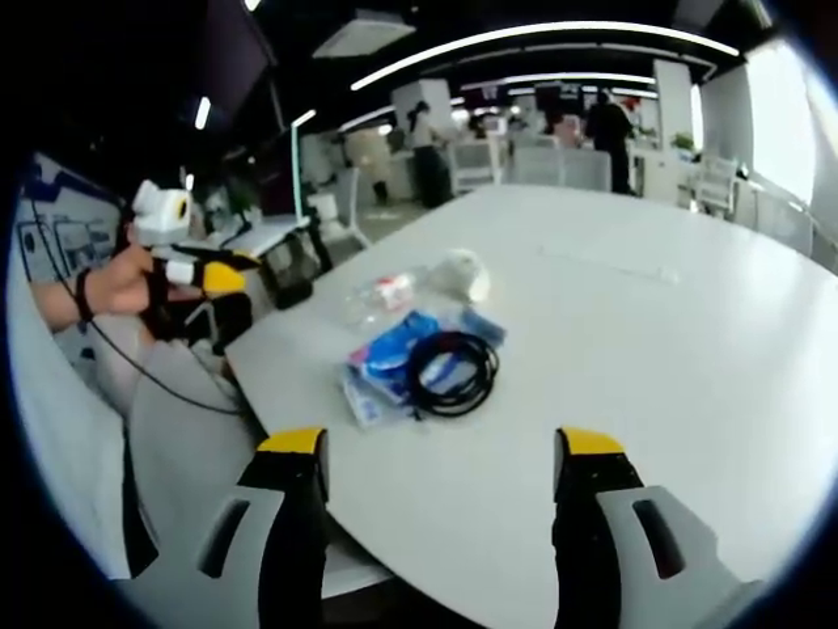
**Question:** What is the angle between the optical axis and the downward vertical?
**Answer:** 55 degrees.

